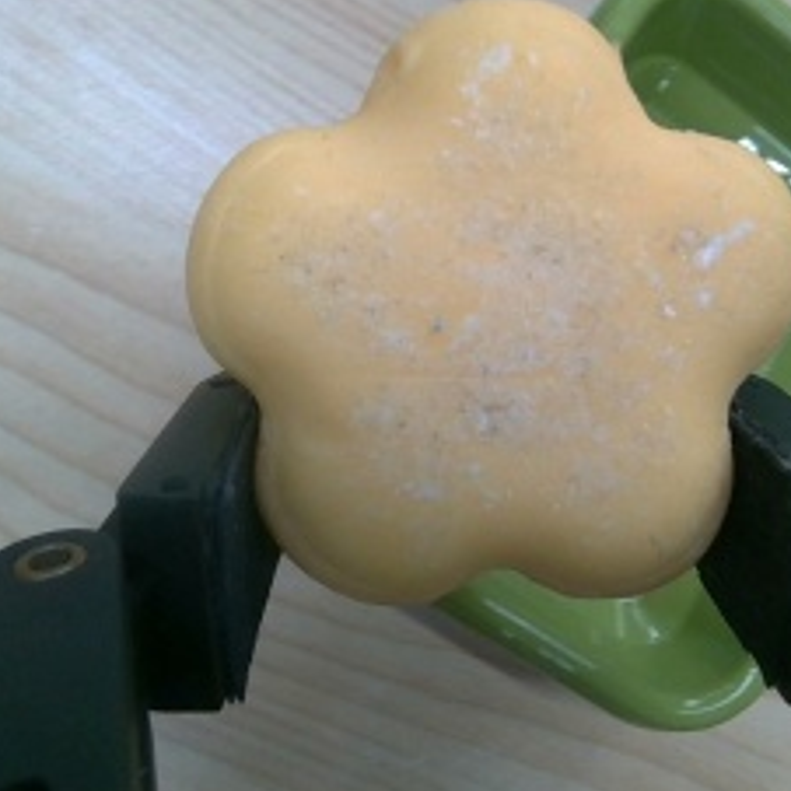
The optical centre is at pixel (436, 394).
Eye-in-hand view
Determine the 3D coordinates of the flower-shaped orange soap in the camera frame, defined as x forward, y right, z up, and express them in cm.
Answer:
(7.3, 0.5, 0.9)
